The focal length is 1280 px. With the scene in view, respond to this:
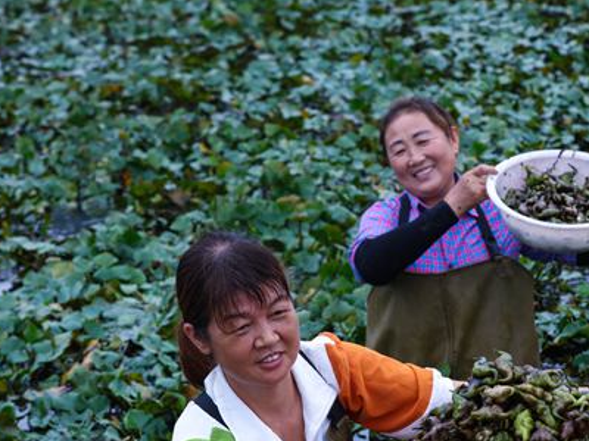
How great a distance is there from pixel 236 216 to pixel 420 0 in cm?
439

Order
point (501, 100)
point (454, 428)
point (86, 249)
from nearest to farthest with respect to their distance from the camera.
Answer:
point (454, 428), point (86, 249), point (501, 100)

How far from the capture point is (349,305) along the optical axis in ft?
15.4

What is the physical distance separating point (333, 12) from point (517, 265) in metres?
5.95

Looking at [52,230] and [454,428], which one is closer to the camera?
[454,428]

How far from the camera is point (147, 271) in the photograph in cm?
548

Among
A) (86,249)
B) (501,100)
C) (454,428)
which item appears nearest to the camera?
(454,428)

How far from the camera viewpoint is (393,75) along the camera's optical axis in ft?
25.2

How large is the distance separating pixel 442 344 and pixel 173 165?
10.4 feet

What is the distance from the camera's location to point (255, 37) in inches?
353

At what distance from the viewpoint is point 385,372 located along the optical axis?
283cm

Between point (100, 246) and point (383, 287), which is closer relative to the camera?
point (383, 287)

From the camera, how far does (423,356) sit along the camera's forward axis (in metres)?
3.71

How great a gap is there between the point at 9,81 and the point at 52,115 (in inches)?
43.8

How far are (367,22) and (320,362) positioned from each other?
21.1 ft

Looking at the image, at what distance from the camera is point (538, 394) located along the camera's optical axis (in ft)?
8.38

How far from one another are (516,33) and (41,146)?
3.16m

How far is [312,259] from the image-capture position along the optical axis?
205 inches

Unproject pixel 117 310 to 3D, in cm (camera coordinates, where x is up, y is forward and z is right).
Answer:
(-35, 508, -69)

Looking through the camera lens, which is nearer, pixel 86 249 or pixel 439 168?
pixel 439 168

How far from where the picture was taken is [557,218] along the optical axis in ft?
11.3

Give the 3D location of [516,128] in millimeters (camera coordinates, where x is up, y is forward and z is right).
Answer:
(469, 6484, 1125)

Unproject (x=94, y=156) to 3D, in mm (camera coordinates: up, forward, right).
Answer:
(331, 6812, -1033)
